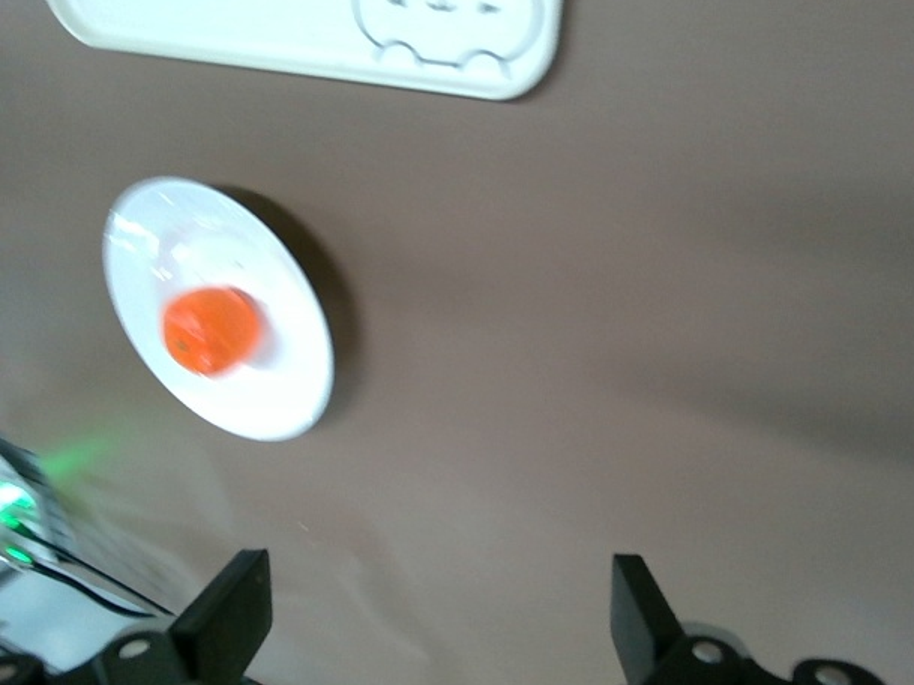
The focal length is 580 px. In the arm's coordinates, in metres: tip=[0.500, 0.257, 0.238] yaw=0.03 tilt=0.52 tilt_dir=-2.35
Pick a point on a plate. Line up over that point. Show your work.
Plate: at (177, 236)
Spot straight below the gripper: (609, 289)
Error right in the picture ≈ -0.345 m
Error up in the picture ≈ 0.007 m
Picture right, in the arm's axes = (cos(yaw), sin(yaw)) = (cos(0.03), sin(0.03)) = (1.000, 0.030)
Picture up, in the arm's axes = (-sin(yaw), cos(yaw)) = (-0.030, 1.000)
Move = error right * picture right + error up * picture up = -0.345 * (1.000, 0.030) + 0.007 * (-0.030, 1.000) = (-0.345, -0.003) m
Target = tip + move = (0.500, 0.257) + (-0.345, -0.003) = (0.155, 0.254) m
Distance to move = sqrt((-0.345)^2 + (-0.003)^2) = 0.345 m
Lined up already (within 0.02 m)? 0.345 >= 0.02, so no
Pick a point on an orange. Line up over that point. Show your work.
Orange: at (212, 323)
Spot straight below the gripper: (609, 289)
Error right in the picture ≈ -0.290 m
Error up in the picture ≈ -0.047 m
Picture right, in the arm's axes = (cos(yaw), sin(yaw)) = (cos(0.03), sin(0.03)) = (1.000, 0.030)
Picture up, in the arm's axes = (-sin(yaw), cos(yaw)) = (-0.030, 1.000)
Move = error right * picture right + error up * picture up = -0.290 * (1.000, 0.030) + (-0.047) * (-0.030, 1.000) = (-0.289, -0.056) m
Target = tip + move = (0.500, 0.257) + (-0.289, -0.056) = (0.211, 0.201) m
Distance to move = sqrt((-0.289)^2 + (-0.056)^2) = 0.294 m
Lined up already (within 0.02 m)? 0.294 >= 0.02, so no
